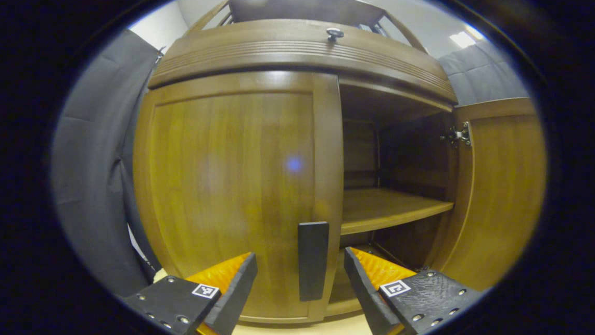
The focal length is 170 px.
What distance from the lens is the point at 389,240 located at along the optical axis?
484 millimetres

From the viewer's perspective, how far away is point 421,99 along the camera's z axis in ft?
0.73

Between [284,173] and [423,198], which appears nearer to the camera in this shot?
[284,173]

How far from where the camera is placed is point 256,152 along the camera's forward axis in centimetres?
15.6

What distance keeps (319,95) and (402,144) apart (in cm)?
41.8

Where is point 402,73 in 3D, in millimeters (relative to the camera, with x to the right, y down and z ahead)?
(179, -184, 198)

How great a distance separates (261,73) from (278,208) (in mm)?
166

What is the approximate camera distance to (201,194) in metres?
0.15

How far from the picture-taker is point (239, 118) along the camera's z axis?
0.15 m

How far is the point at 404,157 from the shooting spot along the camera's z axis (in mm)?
438

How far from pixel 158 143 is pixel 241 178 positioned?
0.12 m

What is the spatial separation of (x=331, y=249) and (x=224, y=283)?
0.413 feet

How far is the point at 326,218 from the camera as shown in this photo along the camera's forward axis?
16.5cm

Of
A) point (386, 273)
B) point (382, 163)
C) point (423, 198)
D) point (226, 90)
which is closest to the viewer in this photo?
point (386, 273)

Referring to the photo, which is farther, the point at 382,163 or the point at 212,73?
the point at 382,163

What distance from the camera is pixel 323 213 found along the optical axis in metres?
0.17

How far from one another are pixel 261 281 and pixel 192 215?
0.416 feet

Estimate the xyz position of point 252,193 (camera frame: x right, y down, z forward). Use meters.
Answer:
(-0.044, 0.029, 0.157)

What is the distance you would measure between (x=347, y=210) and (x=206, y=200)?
0.736 feet

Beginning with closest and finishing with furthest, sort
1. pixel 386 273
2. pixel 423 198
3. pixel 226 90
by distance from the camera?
pixel 386 273 → pixel 226 90 → pixel 423 198

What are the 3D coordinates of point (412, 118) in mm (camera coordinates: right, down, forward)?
(316, -155, 362)

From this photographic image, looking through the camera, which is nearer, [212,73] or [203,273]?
[203,273]

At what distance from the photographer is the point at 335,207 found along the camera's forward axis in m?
0.17
